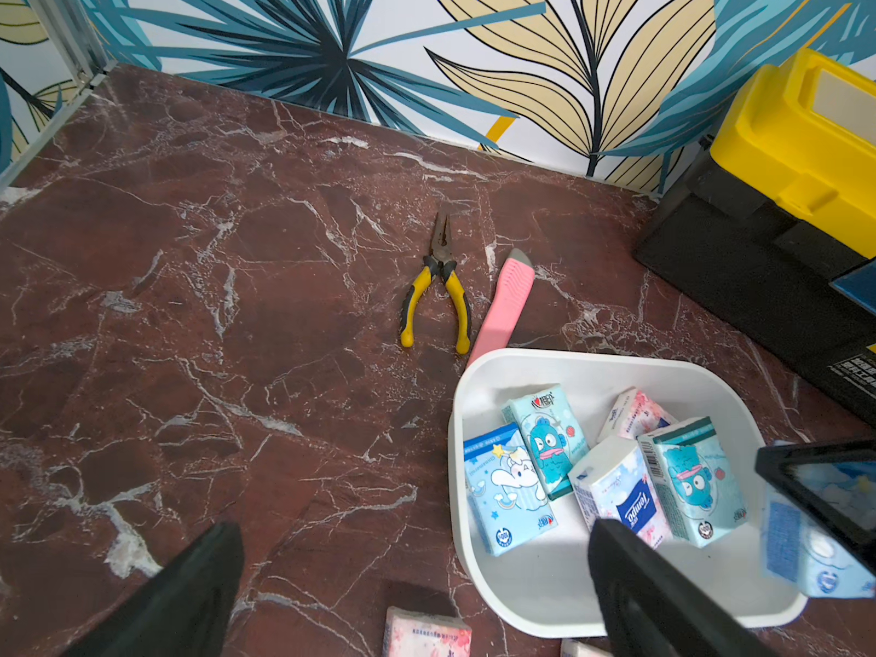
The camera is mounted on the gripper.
[request] How far is the blue label at (636, 509) displaced sideways from the gripper fingers, in centimetres?
[reply] right 15.7 centimetres
[request] where's the white storage box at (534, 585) from the tool tip, lateral vertical and depth
(in centimetres)
[reply] right 8.5 centimetres, down 18.4 centimetres and forward 9.4 centimetres
[request] How far is the blue label at (636, 509) from me, looking through this camera, in centimetres?
[reply] 26.2 centimetres
